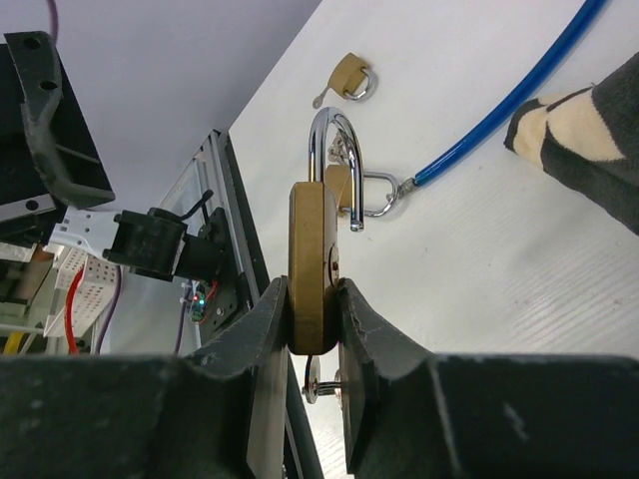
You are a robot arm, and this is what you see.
<question>Need depth of pixel (305, 31) from the camera. (in cm)</question>
<answer>60.9 cm</answer>
<question>How far off is pixel (623, 223) from whoever took this picture in cm?</question>
<answer>22.4 cm</answer>
<question>What distance separates pixel (112, 439) from the camera in cm?</question>
<answer>3.1 cm</answer>
<question>How far from the camera would you say pixel (67, 236) is in cm?</question>
<answer>47.0 cm</answer>
<question>Which sits further from the lens, pixel (32, 209) or pixel (274, 189)?</question>
<answer>Pixel (274, 189)</answer>
<question>What is the distance between the camera and pixel (192, 341) in cm?</question>
<answer>57.9 cm</answer>
<question>how far between pixel (623, 223) and pixel (192, 341)
(in cm)</question>
<answer>53.5 cm</answer>
